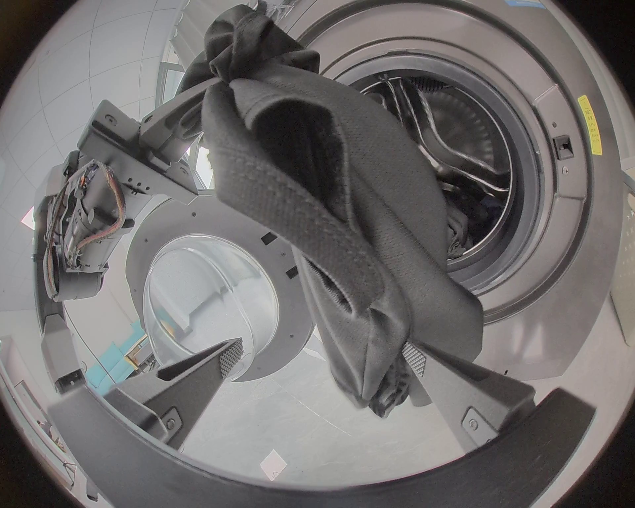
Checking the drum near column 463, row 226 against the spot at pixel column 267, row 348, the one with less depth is the drum near column 463, row 226.
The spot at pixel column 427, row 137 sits 0.309 meters from the camera.
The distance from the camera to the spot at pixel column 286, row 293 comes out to 0.321 meters.
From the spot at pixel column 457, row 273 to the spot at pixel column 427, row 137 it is 0.315 meters.
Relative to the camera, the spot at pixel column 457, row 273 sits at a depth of 0.217 meters.
